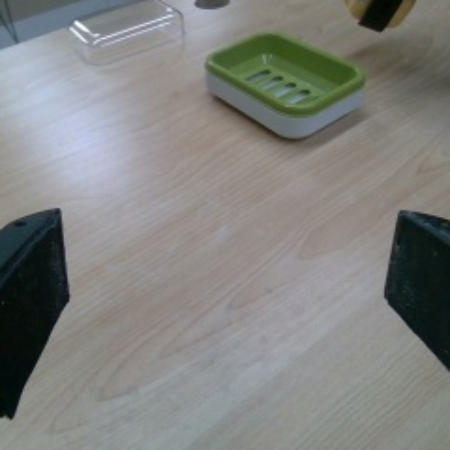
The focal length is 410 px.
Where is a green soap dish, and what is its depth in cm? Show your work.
Pixel: (289, 83)
Opposite edges: (212, 53), (347, 113)
Apparent size = √((347 - 212)² + (113 - 53)²) = 148 px
Actual size ≈ 14.2 cm
Distance from the camera = focal length · actual size / apparent size = 410 · 14.2 / 148 = 39.3 cm
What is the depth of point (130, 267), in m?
0.282
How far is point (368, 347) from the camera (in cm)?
22.8
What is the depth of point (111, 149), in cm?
37.4
